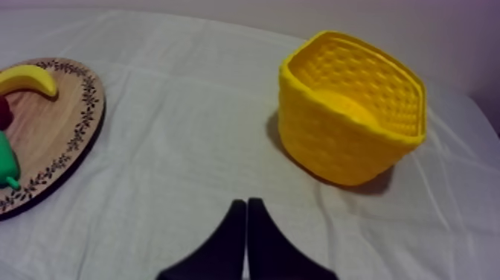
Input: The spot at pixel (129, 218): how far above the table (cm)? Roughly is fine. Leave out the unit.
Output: 0
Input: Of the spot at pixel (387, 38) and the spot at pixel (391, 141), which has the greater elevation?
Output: spot at pixel (391, 141)
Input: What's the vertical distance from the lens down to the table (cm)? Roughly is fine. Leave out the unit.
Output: 25
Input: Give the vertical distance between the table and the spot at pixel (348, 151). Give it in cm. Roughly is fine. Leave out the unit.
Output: 6
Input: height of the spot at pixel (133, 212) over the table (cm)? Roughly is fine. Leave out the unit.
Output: 0
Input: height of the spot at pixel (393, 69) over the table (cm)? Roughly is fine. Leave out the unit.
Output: 9
